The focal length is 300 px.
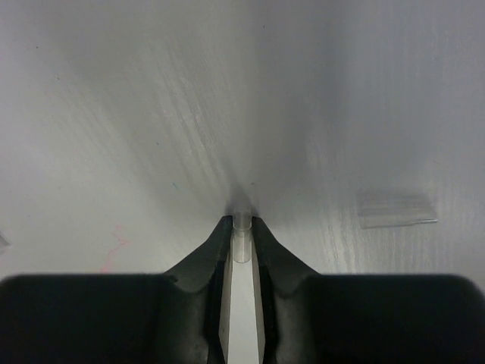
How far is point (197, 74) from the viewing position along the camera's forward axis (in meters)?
0.11

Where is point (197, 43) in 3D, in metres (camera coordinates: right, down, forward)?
(-0.017, -0.051, 0.106)

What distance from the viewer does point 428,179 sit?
0.428 ft

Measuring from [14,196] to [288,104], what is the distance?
146mm

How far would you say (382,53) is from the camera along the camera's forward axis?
0.10 meters

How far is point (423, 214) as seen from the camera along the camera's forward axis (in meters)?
0.14

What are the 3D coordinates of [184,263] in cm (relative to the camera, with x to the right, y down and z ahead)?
(-1.8, 2.3, 8.9)

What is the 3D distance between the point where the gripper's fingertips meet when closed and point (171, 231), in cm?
3.9

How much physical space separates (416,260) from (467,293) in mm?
145

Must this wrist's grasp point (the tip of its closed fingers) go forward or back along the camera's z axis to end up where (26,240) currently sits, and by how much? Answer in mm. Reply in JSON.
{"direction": "forward", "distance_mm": 21}

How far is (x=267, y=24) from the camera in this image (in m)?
0.10

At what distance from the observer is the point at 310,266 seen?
16.6cm

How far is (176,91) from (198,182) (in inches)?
1.68

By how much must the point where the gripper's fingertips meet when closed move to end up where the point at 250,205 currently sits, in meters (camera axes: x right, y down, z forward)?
(0.004, -0.010, -0.004)

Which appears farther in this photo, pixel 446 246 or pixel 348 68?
pixel 446 246

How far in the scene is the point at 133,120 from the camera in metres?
0.12

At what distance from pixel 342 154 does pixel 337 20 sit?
52 mm

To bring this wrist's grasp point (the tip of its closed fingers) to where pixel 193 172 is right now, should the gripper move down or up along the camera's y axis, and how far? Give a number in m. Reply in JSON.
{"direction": "up", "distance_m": 0.025}

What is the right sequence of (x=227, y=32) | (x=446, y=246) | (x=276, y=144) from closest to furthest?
(x=227, y=32)
(x=276, y=144)
(x=446, y=246)

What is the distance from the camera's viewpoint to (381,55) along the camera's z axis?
0.341ft

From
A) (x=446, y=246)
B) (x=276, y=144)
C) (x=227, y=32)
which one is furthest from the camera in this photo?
(x=446, y=246)

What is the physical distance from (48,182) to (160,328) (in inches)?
5.57

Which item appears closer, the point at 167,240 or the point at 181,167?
the point at 181,167

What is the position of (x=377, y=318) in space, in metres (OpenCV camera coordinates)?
(0.014, 0.014, 0.031)

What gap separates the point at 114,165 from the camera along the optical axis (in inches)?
5.40

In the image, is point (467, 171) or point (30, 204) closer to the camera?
point (467, 171)

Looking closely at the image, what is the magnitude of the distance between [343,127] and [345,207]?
0.04 metres
